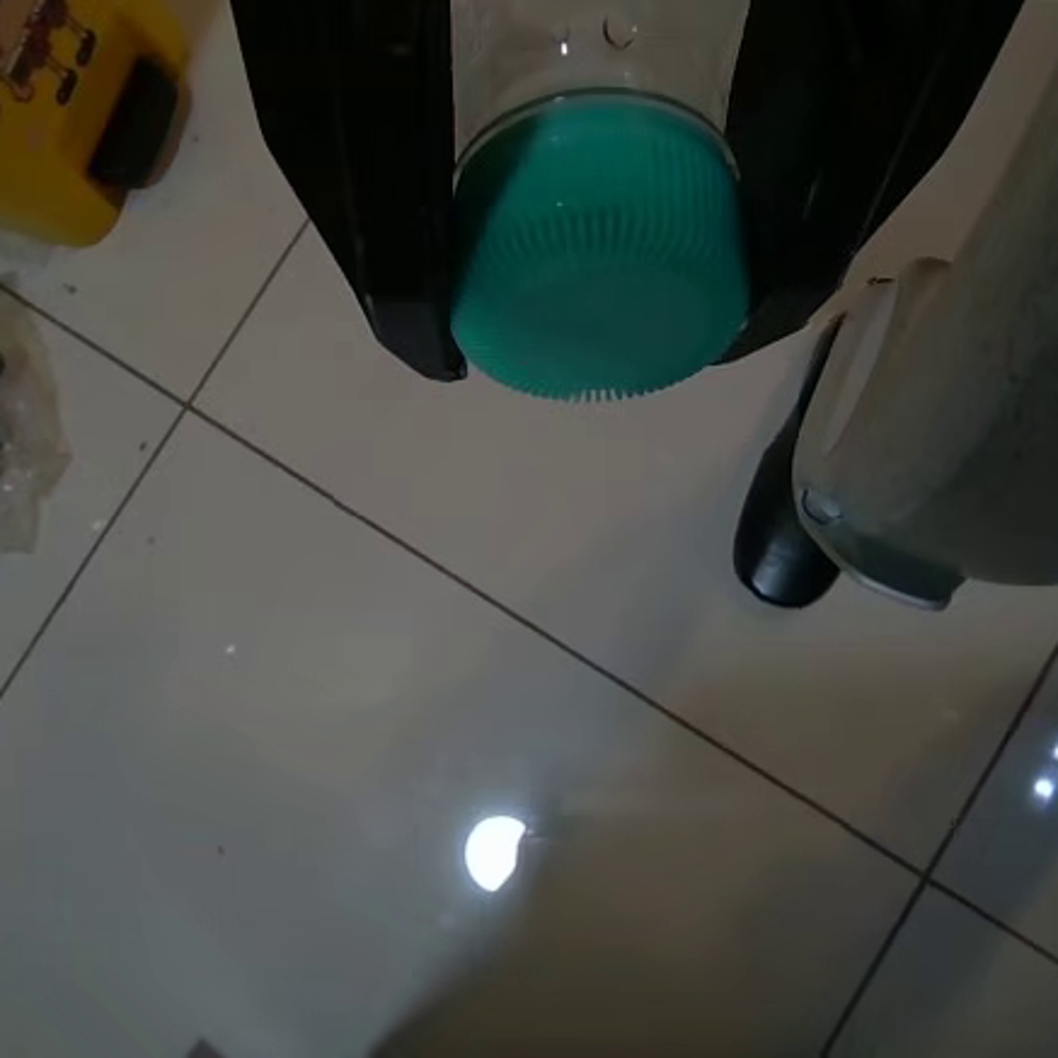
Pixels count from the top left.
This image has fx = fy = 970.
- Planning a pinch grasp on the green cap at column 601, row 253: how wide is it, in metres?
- 0.025 metres
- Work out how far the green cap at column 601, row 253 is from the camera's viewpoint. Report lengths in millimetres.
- 79 millimetres
